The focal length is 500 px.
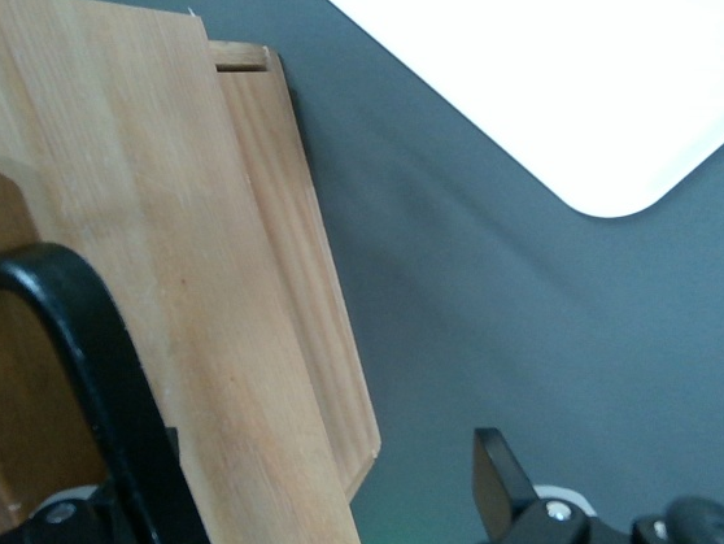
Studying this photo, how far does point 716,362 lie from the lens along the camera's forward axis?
0.308 m

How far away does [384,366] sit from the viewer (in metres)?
0.417

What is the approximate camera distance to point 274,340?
223mm

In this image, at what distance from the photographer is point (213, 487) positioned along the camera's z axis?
0.589 ft

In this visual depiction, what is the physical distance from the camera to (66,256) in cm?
11.1

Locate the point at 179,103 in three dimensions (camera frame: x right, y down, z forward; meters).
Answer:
(-0.069, -0.064, 0.186)

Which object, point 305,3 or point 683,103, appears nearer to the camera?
point 683,103

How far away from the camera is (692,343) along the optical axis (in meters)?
0.310

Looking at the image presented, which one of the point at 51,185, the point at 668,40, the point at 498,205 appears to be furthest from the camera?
the point at 498,205

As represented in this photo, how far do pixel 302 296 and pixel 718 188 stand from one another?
260mm

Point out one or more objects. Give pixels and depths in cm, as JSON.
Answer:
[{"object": "black handle", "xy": [87, 368], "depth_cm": 10.4}]

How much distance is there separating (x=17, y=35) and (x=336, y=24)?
241mm

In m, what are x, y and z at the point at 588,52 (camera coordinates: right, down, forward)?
(0.127, -0.123, 0.280)

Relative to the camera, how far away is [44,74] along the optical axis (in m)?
0.140

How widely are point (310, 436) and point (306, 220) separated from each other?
17.7 centimetres

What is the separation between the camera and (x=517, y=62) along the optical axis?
0.296 metres

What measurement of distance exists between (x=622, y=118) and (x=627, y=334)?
0.446 ft

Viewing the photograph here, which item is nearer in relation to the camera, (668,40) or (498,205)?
(668,40)
